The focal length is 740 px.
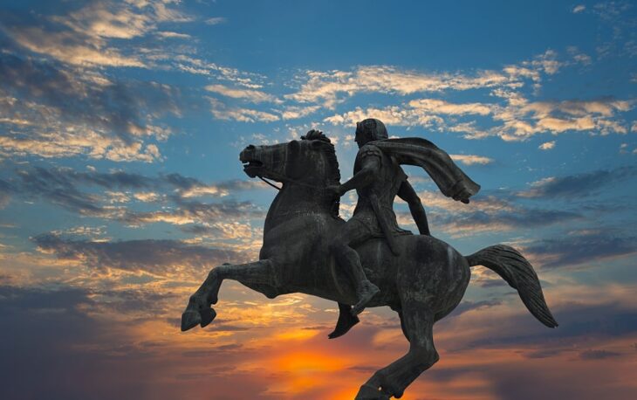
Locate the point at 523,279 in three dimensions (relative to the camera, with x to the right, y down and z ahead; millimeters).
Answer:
(3062, 1177, 11023)

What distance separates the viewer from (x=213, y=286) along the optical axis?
1020 centimetres

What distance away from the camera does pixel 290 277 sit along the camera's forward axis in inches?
420

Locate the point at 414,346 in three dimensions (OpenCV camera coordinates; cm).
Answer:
(131, 200, 1013)

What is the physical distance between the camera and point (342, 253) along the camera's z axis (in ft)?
34.0

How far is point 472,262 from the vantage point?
11133 mm

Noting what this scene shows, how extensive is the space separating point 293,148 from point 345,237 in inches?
65.8

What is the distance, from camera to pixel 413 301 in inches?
405

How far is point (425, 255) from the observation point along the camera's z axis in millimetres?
10438

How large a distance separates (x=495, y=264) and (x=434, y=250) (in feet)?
4.02

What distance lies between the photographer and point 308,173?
11.2 m

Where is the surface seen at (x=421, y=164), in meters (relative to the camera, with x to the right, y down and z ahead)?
(1.55, -0.53, 11.09)

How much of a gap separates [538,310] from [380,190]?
2.93 m

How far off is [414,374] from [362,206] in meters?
2.53

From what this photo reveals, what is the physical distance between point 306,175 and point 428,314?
9.03 ft

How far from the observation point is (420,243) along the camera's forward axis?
10.6 metres

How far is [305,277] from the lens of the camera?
10.7 meters

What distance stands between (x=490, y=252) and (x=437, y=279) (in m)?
1.31
